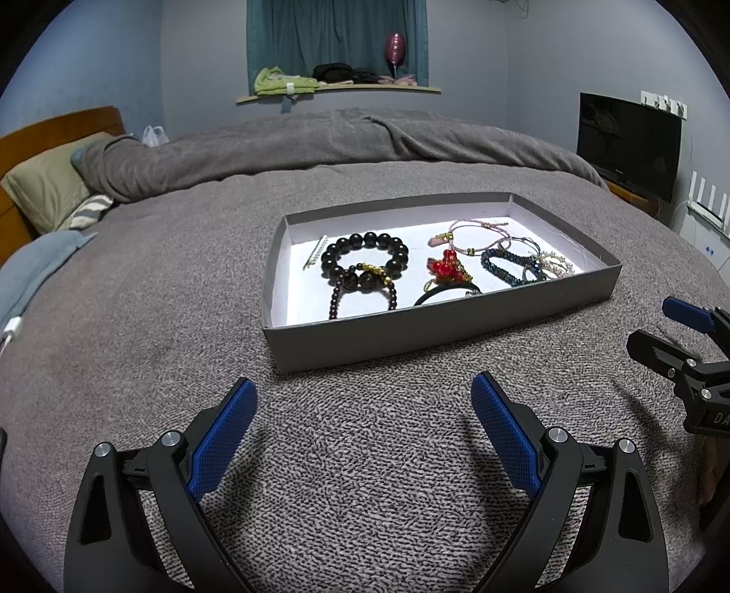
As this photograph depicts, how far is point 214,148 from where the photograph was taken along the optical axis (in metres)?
0.644

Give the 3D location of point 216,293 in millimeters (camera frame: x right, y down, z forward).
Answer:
(-135, -7, 230)

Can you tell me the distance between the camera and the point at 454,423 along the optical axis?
4.80 inches

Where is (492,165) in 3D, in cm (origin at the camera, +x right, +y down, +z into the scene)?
(33.9, -36.3, 63.2)

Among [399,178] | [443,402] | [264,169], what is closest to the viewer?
[443,402]

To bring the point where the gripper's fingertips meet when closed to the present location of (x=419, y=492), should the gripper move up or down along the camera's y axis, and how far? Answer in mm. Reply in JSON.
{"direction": "down", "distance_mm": 45}

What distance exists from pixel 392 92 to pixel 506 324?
2.334 meters

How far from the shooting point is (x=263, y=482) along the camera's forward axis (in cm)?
10.1

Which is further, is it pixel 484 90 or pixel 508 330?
pixel 484 90

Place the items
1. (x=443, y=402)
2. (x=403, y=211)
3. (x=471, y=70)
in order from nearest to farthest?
(x=443, y=402) < (x=403, y=211) < (x=471, y=70)

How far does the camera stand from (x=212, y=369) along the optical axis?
16.2 cm

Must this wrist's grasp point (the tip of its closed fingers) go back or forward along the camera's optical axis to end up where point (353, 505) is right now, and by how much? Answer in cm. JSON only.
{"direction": "back", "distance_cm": 3.7}

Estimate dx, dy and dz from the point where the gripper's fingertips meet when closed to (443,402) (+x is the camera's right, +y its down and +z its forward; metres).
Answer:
(0.040, 0.017, 0.003)

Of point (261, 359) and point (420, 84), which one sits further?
point (420, 84)

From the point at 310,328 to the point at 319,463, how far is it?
0.216 feet

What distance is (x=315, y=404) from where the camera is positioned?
138mm

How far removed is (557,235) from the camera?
25.6cm

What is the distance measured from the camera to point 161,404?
134 millimetres

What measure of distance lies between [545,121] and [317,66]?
6.134 feet

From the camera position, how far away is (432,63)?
163.7 cm

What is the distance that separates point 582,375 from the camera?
0.131m

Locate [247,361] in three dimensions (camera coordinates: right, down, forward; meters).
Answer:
(-0.076, 0.039, 0.168)

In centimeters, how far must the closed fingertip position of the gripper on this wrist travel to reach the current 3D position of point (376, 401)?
1.9

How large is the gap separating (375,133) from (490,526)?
76.7 cm

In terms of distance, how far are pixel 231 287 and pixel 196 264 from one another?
0.083 m

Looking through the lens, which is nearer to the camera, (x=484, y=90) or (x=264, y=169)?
(x=264, y=169)

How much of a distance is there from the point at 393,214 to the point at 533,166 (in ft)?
2.164
